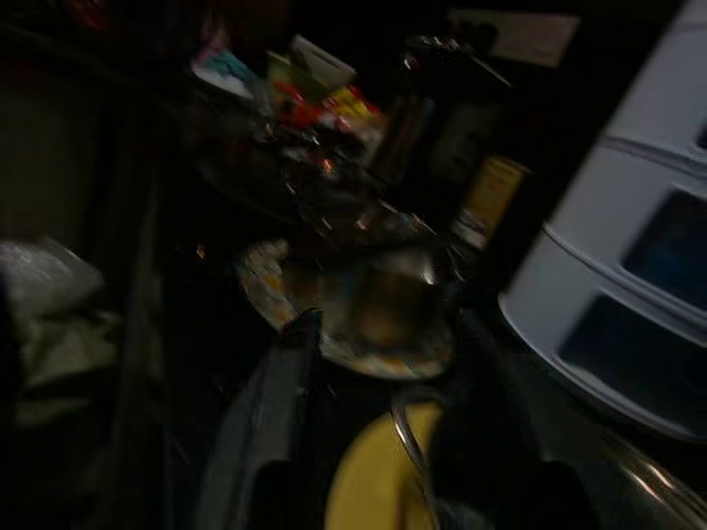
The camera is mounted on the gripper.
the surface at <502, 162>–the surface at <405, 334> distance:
46.3 centimeters
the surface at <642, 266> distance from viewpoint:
37.9 centimeters
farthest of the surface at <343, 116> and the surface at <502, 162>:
The surface at <343, 116>
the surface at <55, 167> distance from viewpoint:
92.1 centimeters
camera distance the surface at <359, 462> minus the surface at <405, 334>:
-12.2 centimeters
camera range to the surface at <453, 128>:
67.9 centimeters
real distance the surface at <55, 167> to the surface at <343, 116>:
59.9 centimeters
